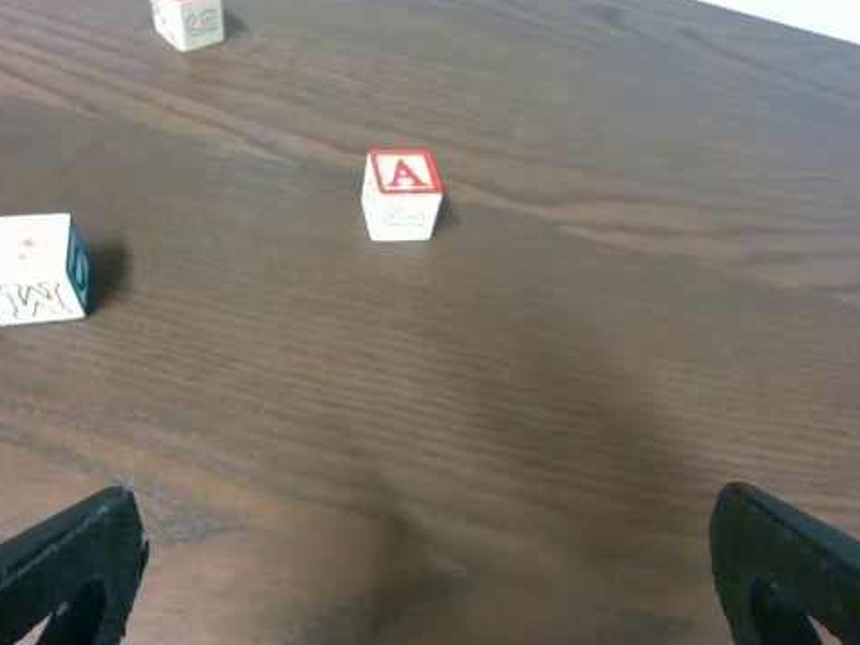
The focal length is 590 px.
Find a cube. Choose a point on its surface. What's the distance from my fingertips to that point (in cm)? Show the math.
Where the fingertips would meet: pixel (416, 532), depth ≈ 9.5 cm
Cube: pixel (179, 29), depth ≈ 32.9 cm
Forward = object depth - fingertip depth = 32.9 - 9.5 = 23.4 cm
Right of the fingertips ≈ -13.4 cm
Down from the fingertips ≈ -19.8 cm
Distance = √(forward² + right² + down²) = √(23.4² + (-13.4)² + (-19.8)²) = 33.5 cm
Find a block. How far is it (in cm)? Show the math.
Location: (28, 275)
Opposite edges: (25, 215), (31, 321)
Size in the image = √((31 - 25)² + (321 - 215)²) = 106 px
True size ≈ 3.9 cm
Depth = focal length × true size / size in the image = 590 × 3.9 / 106 = 21.7 cm
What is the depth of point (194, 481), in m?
0.198
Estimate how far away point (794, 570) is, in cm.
7.2
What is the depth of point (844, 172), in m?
0.391
